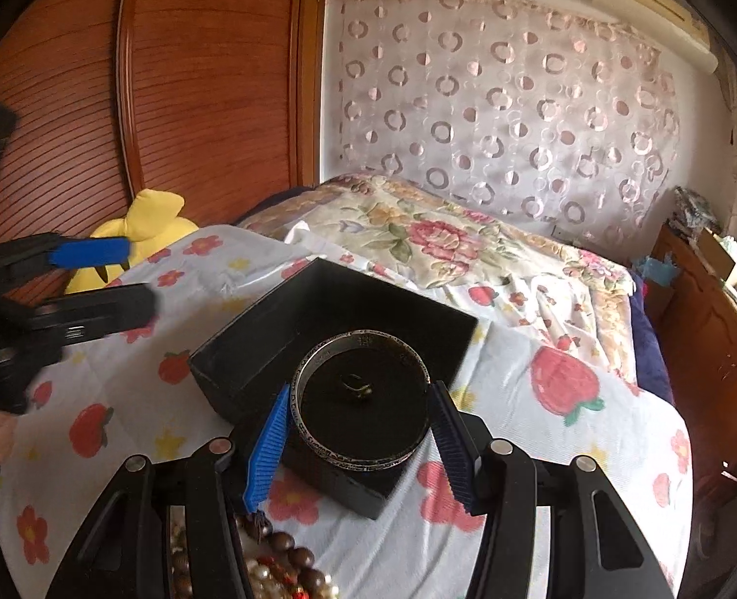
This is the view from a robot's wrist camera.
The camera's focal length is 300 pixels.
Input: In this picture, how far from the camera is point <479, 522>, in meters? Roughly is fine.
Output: 0.13 meters
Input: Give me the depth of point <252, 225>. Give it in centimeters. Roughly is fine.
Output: 88 centimeters
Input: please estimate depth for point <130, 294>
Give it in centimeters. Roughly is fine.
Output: 9 centimeters
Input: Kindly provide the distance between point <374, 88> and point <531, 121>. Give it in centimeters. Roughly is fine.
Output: 103 centimeters
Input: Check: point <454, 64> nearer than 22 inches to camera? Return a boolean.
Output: False
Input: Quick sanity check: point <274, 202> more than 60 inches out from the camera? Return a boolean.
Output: False
